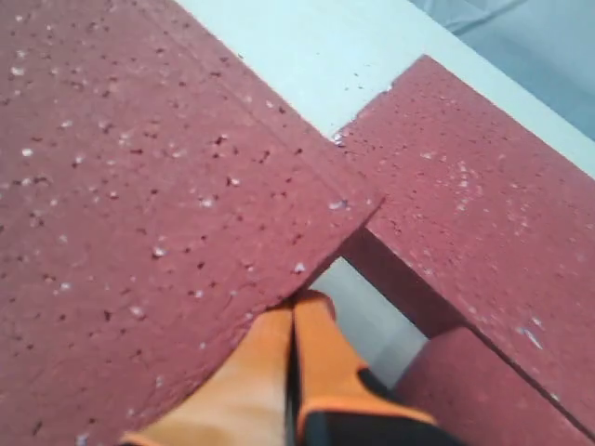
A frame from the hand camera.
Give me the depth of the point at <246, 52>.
The depth is 32.2 centimetres.
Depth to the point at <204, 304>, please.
Approximately 10.3 centimetres.
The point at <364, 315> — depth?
It's about 25.4 centimetres away.
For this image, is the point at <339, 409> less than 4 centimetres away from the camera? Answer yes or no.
No
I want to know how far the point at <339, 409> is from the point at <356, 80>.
The distance is about 28.3 centimetres.
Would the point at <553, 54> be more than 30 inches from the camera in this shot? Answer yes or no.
No
